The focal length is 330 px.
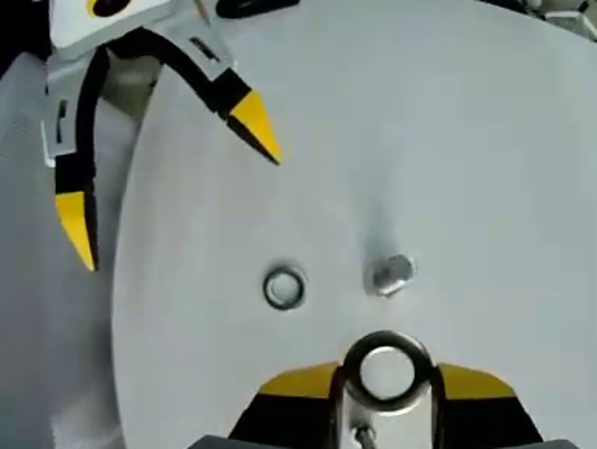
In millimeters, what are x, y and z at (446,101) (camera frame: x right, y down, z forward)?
(151, -133, 305)

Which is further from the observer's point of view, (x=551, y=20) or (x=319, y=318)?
(x=551, y=20)

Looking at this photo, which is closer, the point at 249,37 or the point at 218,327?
the point at 218,327

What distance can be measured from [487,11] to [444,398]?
0.52 m

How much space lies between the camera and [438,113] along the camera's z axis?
0.30 meters

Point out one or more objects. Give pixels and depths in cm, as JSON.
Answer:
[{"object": "small upright bolt", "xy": [362, 437], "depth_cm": 20.5}, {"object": "metal washer", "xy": [385, 373], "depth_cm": 23.4}]

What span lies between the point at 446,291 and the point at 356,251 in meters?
0.08

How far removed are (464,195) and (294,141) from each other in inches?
6.55

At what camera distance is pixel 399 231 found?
10.54 inches

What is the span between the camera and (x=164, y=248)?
0.28 m

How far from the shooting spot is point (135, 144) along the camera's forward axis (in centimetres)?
31.0

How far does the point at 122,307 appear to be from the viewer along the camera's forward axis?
0.26m

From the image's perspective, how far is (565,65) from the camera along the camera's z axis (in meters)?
0.32

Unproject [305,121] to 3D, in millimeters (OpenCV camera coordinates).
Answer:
(4, -98, 303)

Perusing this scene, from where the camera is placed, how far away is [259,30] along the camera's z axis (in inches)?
13.66

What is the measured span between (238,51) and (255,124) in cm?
19.1

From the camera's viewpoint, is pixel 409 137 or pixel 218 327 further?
pixel 409 137

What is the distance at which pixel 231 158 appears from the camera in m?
0.30
